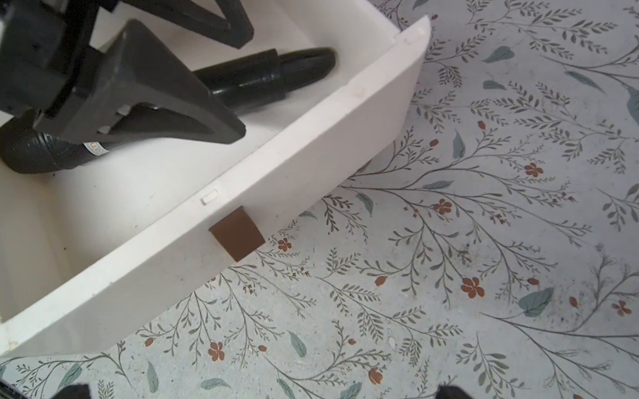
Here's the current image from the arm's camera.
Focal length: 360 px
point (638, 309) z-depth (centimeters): 34
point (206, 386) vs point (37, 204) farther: point (206, 386)
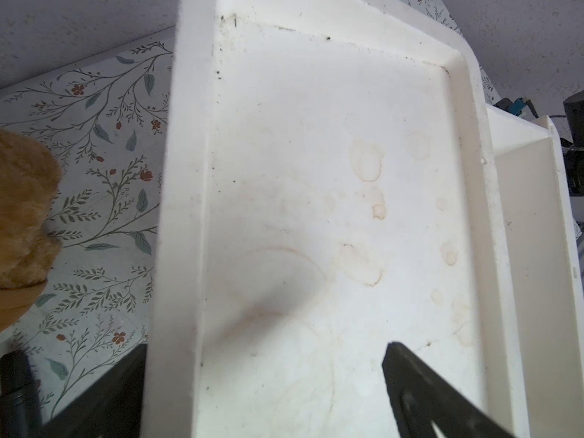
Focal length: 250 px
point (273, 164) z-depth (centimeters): 12
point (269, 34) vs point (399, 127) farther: point (399, 127)
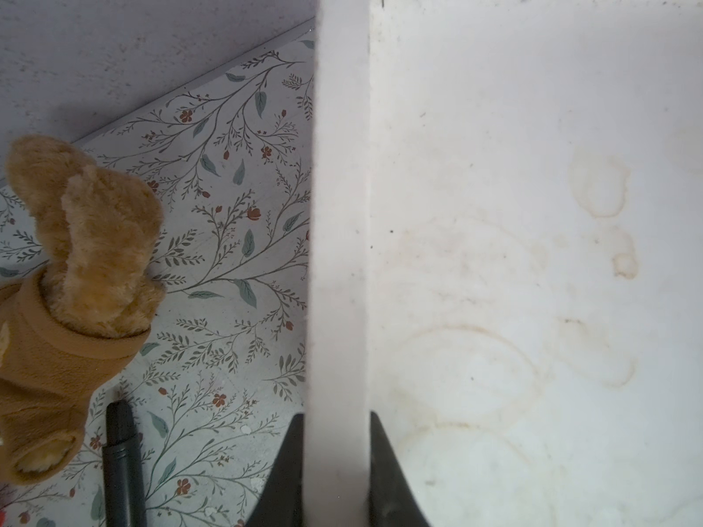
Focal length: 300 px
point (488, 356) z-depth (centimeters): 11
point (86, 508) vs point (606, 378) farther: point (86, 508)
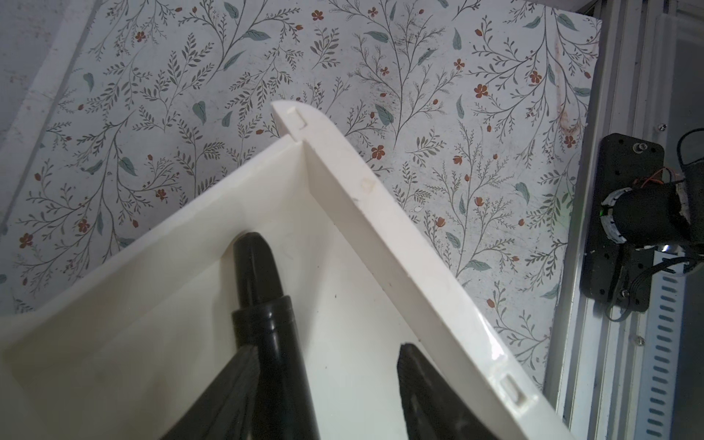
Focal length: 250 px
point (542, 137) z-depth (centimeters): 31
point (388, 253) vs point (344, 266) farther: point (344, 266)
